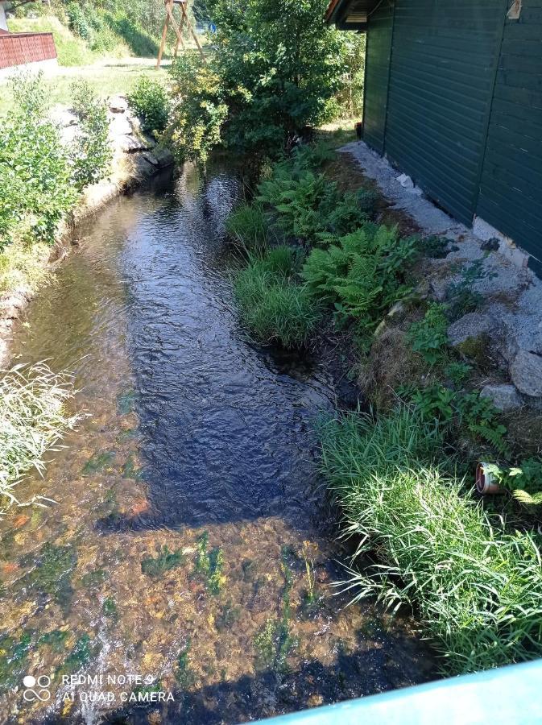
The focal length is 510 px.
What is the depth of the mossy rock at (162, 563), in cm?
445.7
